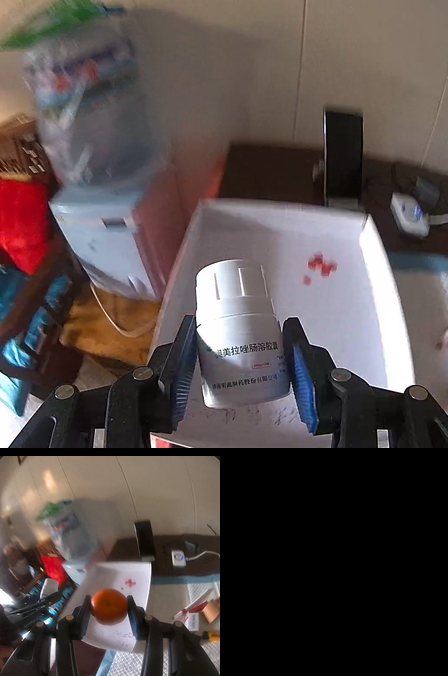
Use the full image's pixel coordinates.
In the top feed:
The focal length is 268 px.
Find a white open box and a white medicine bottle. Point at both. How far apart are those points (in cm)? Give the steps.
White open box: pixel (382, 282), depth ≈ 30.4 cm
White medicine bottle: pixel (239, 339), depth ≈ 9.7 cm
Offset in the image plane ≈ 18.0 cm
Depth offset = 30.4 − 9.7 = 20.7 cm
Total distance = √(offset in the image plane² + depth offset²) = √(18.0² + 20.7²) = 27.4 cm
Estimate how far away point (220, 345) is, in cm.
9.8
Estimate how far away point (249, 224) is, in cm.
38.5
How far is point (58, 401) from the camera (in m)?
0.061
